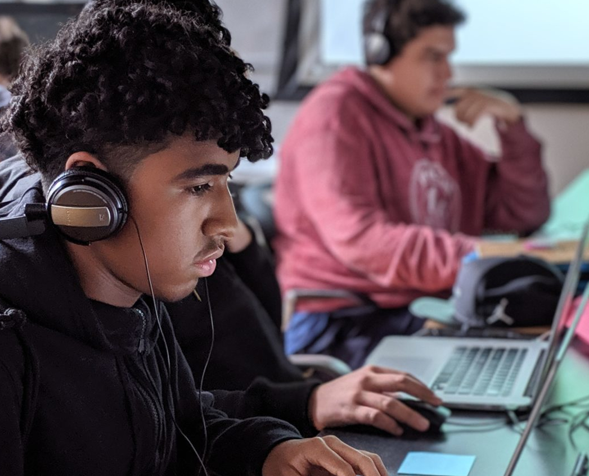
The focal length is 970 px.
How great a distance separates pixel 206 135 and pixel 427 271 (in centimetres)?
112

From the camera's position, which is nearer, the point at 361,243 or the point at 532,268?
the point at 532,268

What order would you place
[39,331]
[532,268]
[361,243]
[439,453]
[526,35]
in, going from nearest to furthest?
[39,331], [439,453], [532,268], [361,243], [526,35]

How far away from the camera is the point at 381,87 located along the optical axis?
7.55 feet

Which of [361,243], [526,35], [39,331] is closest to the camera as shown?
[39,331]

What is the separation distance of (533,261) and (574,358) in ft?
0.81

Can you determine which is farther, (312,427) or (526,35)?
(526,35)

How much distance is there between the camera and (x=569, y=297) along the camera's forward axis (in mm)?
1294

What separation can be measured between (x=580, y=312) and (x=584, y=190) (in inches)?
70.4

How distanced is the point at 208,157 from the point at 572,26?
3046 mm

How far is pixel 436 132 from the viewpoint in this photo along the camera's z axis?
2.43 meters

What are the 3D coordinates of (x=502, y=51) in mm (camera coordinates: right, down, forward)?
(787, -708, 3669)

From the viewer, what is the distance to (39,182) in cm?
82

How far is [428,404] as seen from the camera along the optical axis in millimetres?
1145

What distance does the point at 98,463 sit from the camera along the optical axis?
817mm

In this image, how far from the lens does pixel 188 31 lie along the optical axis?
0.80 m

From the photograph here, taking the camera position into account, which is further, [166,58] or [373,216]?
[373,216]

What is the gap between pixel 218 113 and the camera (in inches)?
31.5

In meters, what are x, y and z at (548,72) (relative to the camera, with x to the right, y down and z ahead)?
(0.95, -0.62, 3.62)

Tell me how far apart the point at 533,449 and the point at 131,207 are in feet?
1.83

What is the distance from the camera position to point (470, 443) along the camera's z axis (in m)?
1.09

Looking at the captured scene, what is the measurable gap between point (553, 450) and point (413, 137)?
1316mm

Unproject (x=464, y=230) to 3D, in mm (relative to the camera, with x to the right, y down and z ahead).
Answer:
(442, -21, 2519)
